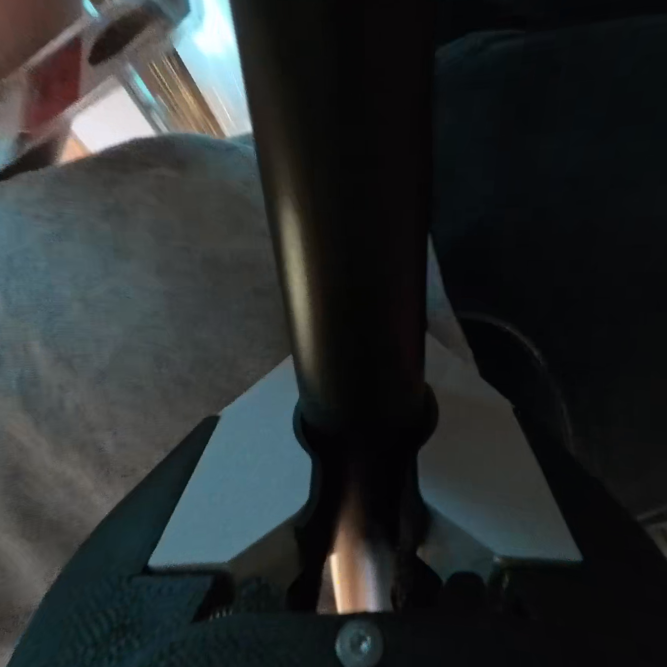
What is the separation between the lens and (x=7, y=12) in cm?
19.0

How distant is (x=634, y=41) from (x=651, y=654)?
0.730 ft

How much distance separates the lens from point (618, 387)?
15.2cm

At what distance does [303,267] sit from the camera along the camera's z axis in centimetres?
6.7

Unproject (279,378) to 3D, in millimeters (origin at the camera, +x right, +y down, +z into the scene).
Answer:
(-13, 13, 107)

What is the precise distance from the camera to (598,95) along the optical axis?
16.8 cm

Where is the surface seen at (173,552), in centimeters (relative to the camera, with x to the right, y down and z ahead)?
(-2.5, 3.6, 6.5)

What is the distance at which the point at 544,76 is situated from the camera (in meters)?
0.180

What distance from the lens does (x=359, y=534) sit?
92 millimetres

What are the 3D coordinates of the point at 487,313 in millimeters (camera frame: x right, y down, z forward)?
(67, -7, 168)

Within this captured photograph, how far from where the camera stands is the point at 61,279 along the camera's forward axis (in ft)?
0.617

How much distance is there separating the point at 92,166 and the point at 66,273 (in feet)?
0.162

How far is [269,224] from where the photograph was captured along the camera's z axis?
6.8cm

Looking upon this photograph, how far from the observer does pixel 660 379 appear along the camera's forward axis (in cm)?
15.0
